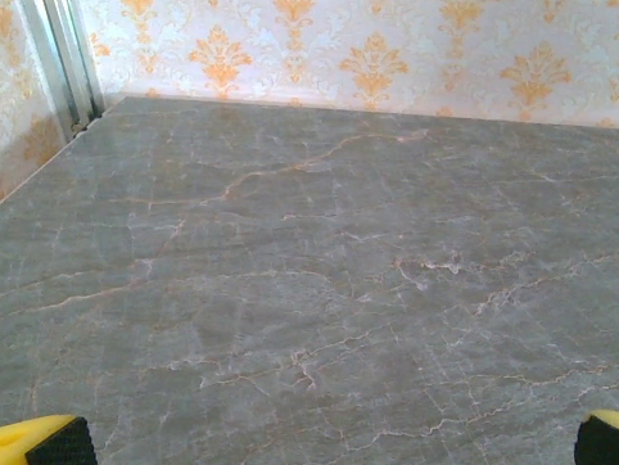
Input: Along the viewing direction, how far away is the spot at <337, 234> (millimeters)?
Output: around 314 mm
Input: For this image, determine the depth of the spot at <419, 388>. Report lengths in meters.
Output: around 0.219 m
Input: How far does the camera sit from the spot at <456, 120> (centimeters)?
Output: around 45.2 cm
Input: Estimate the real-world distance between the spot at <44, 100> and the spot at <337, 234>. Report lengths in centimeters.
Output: around 32.8 cm
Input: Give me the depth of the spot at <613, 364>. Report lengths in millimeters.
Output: around 228 mm
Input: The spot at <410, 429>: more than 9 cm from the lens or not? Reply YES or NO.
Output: YES
